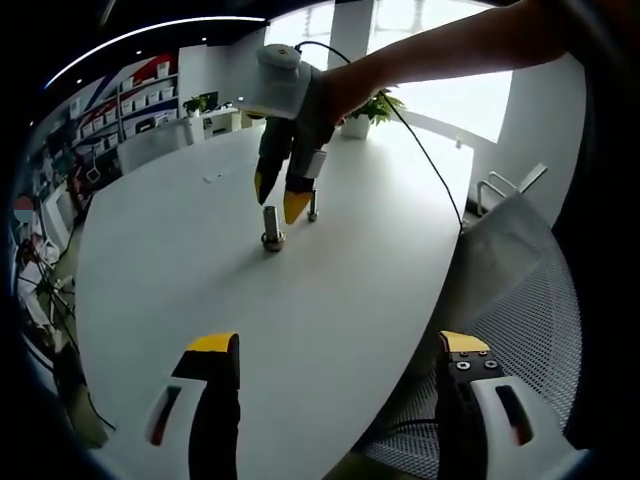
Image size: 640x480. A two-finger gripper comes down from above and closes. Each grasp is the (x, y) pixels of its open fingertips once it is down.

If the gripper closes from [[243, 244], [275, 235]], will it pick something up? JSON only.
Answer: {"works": false, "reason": "misses"}

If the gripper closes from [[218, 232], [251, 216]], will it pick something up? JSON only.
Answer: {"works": false, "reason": "misses"}

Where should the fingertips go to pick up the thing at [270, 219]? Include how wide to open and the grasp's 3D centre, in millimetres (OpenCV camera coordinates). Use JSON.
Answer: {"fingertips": [[251, 229], [291, 223]], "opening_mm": 60, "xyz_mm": [-85, -26, 295]}

